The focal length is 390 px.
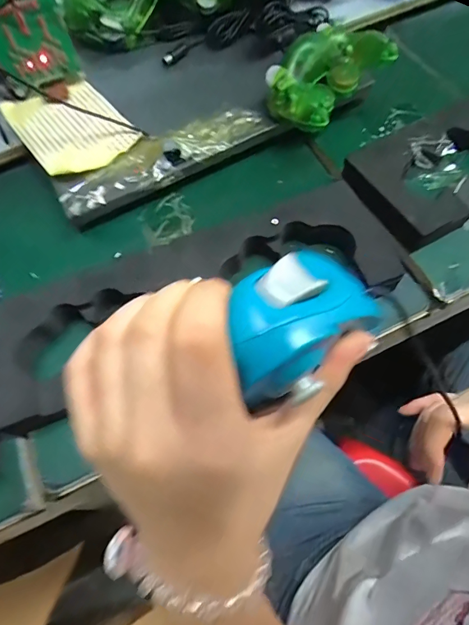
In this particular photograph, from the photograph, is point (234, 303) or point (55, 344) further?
point (55, 344)

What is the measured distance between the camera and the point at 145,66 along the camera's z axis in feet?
1.829

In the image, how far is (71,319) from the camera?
1.269 feet

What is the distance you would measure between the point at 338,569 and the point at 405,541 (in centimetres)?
8.2

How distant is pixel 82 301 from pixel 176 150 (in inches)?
7.55

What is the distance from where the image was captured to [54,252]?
0.455 meters

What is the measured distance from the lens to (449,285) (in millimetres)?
395

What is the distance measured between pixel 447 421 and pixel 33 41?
604 millimetres

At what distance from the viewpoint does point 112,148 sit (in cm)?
46.3

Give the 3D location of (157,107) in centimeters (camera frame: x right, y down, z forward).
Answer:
(-11.8, -31.5, 60.3)

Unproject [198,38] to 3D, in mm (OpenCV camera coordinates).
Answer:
(-49, -380, 544)

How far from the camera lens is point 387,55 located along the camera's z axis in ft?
1.480

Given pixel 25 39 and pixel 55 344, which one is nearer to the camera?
pixel 55 344

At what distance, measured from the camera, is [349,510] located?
47.9 cm

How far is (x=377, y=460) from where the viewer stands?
61.2 cm

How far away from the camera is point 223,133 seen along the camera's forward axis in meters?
0.463

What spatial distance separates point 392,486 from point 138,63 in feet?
2.376

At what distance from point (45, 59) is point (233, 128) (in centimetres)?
25.4

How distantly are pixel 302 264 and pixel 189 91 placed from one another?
1.697 ft

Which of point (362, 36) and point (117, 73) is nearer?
point (362, 36)

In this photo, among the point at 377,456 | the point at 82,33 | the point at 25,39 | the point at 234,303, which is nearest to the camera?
the point at 234,303

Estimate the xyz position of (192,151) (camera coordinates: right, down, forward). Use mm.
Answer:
(-48, -182, 445)

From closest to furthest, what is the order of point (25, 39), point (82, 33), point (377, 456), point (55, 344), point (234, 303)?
point (234, 303), point (55, 344), point (25, 39), point (82, 33), point (377, 456)
